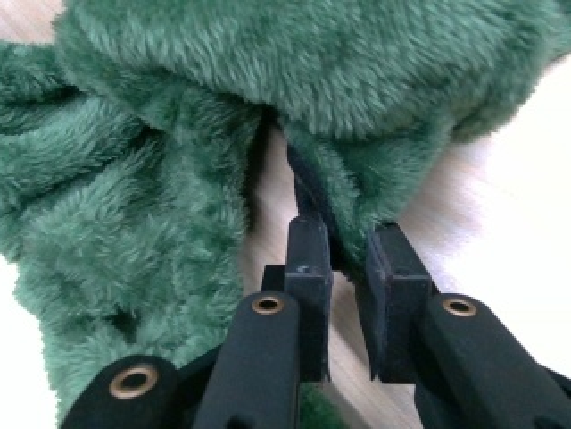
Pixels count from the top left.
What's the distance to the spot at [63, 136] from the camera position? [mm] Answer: ~129 millimetres
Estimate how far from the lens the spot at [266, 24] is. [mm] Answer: ~88 millimetres
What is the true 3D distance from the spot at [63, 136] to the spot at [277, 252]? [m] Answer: ~0.080 metres
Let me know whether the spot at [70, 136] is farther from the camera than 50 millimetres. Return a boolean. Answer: true
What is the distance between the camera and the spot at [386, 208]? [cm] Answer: ~8.6 centimetres
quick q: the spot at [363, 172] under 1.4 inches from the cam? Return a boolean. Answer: false
